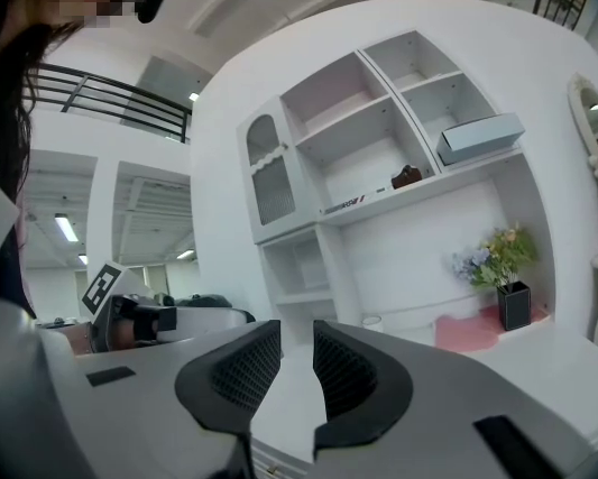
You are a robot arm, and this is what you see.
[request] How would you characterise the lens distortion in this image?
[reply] The image has strong wide-angle distortion, which makes straight edges appear curved.
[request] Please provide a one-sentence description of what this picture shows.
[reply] A gripper with two dark jaws is positioned in front of a white desk and shelving unit inside a large, white-walled interior.
[request] distance the cup at 373,321 and the surface at 169,168
[reply] 2172mm.
[request] What depth would a depth sensor at the camera report for the surface at 222,239?
[reply] 1283mm.
[request] Say the depth of the surface at 278,209.
[reply] 643mm.
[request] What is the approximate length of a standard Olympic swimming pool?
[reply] A standard Olympic swimming pool is 50 metres long.
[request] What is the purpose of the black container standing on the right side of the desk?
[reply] Holding flowers
[request] Which is at less depth: the surface at 169,168 or the cup at 373,321?
[reply] The cup at 373,321.
